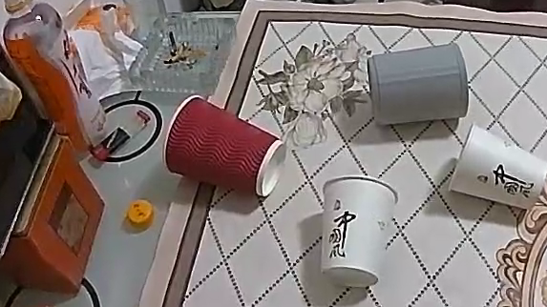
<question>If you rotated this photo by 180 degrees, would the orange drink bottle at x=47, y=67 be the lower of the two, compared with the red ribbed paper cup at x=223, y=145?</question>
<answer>yes</answer>
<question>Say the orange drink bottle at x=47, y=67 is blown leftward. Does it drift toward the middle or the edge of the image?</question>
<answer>the edge</answer>
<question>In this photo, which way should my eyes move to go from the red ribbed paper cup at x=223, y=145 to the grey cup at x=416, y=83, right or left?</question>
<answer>right</answer>
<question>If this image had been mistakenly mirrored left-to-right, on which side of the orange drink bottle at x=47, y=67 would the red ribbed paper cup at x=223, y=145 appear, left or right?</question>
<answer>left</answer>
